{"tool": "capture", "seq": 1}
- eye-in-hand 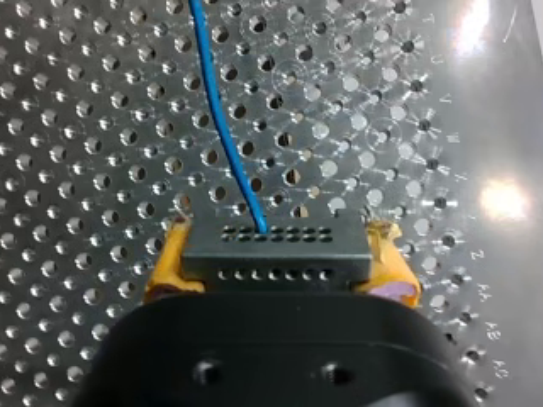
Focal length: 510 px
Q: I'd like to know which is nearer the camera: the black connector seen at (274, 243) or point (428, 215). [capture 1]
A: The black connector seen at (274, 243)
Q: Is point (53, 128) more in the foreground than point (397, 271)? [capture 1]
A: No
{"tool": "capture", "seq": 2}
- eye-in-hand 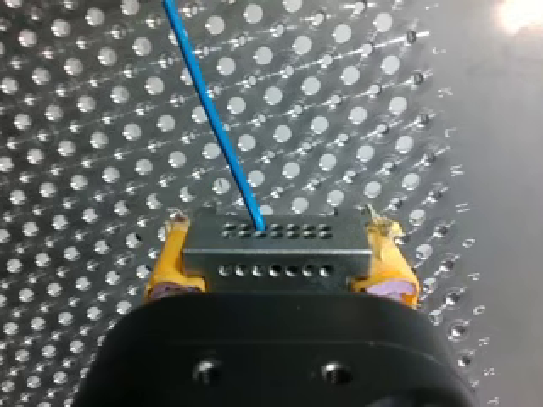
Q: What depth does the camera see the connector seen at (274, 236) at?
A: 12.0 centimetres
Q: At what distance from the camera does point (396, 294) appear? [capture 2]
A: 11.5 centimetres
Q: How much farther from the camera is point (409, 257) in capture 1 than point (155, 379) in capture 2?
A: 20.1 centimetres
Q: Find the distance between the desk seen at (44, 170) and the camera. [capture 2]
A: 29.5 centimetres
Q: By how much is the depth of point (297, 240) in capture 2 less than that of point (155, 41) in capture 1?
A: 15.8 centimetres
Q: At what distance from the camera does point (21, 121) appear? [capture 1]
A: 28.6 centimetres
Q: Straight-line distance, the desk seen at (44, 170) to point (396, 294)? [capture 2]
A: 24.3 centimetres
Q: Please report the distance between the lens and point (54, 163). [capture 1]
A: 28.3 centimetres
